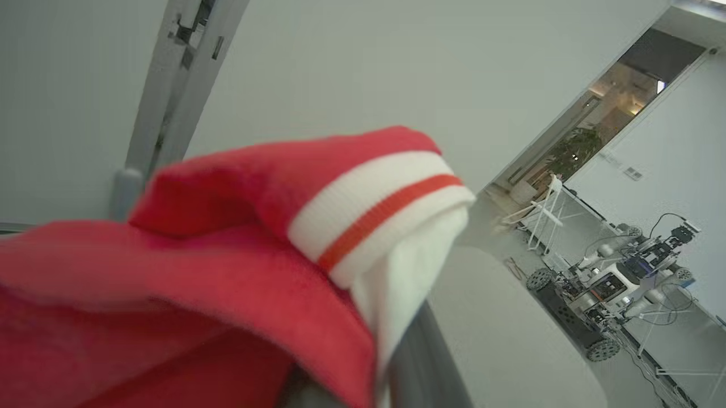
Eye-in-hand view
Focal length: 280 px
Query: How much distance separates the camera from pixel (610, 267)?
1. 11.8 ft 2. 3.2 ft 3. 6.1 ft 4. 1.6 ft
Result: 3.
Query: Tell me the distance between the camera and pixel (223, 41).
1. 1.4 ft 2. 1.9 ft
Result: 1.
Query: Estimate the distance from the camera to pixel (639, 351).
1. 6.2 ft 2. 13.5 ft 3. 20.0 ft 4. 9.2 ft
Result: 4.
Query: Guess how far pixel (110, 161) is from the lens.
1. 0.9 ft 2. 1.5 ft 3. 2.5 ft 4. 4.1 ft
Result: 2.
Query: How much distance lies between pixel (670, 172) and pixel (639, 351), point to point?
1. 6.2 ft 2. 3.2 ft 3. 12.0 ft
Result: 1.
Query: How long would a straight line from pixel (610, 267) to pixel (223, 41) be?
1. 3.8 ft 2. 8.2 ft
Result: 2.
Query: Not the pixel distance, the real one: how far is pixel (510, 90) from pixel (110, 161)?
1. 1.5 ft 2. 0.8 ft 3. 5.9 ft 4. 3.0 ft
Result: 4.
Query: Find the depth of pixel (510, 90).
1. 2.5 ft 2. 4.6 ft 3. 1.3 ft
Result: 1.
